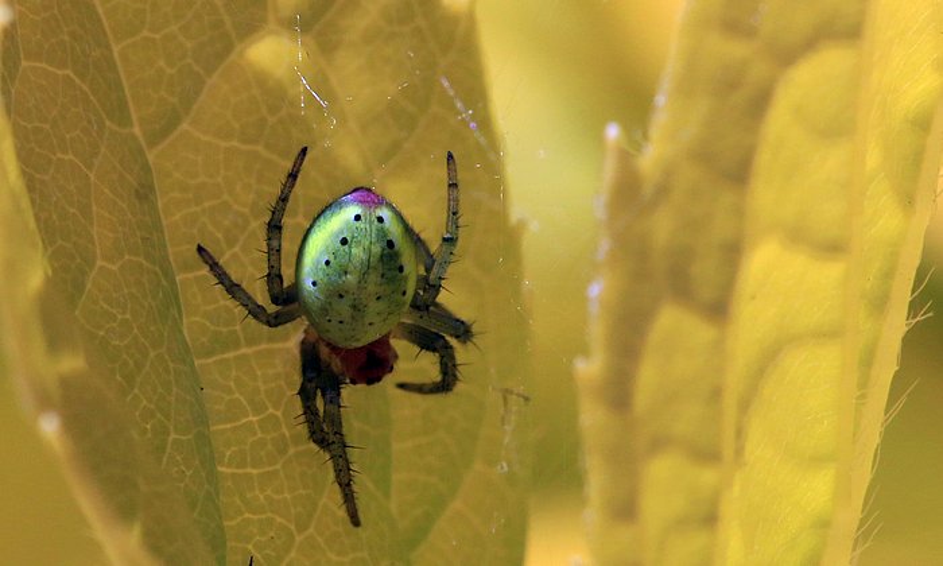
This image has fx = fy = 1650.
> Is it more than 100 mm from the camera to the spider at (356, 303)?
No
> how much further is the surface at (544, 196) than the surface at (842, 425) from the cam
20 mm
> Is the surface at (679, 383) at less than 20 mm from the camera?
No
